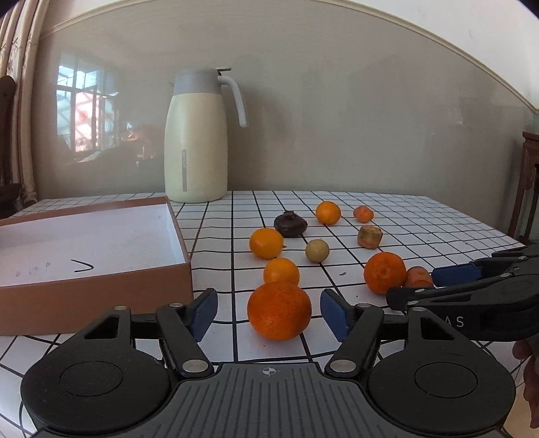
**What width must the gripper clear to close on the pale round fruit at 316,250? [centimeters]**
Roughly 2.7cm.

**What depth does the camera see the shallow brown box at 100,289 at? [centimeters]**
I'd estimate 14.0cm.

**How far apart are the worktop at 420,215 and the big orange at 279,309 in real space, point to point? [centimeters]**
approx 45.9cm

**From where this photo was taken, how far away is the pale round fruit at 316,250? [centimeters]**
Looks like 26.2cm.

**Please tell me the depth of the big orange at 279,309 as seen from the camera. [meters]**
Close to 0.150m.

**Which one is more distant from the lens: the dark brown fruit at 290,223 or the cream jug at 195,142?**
Looks like the cream jug.

